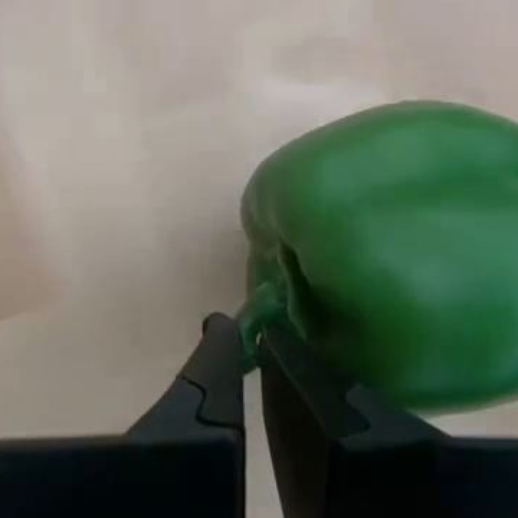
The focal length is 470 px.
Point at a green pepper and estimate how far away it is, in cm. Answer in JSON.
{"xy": [438, 264], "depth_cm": 8.9}
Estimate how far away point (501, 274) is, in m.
0.088
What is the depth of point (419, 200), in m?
0.095
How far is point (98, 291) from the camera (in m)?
0.177
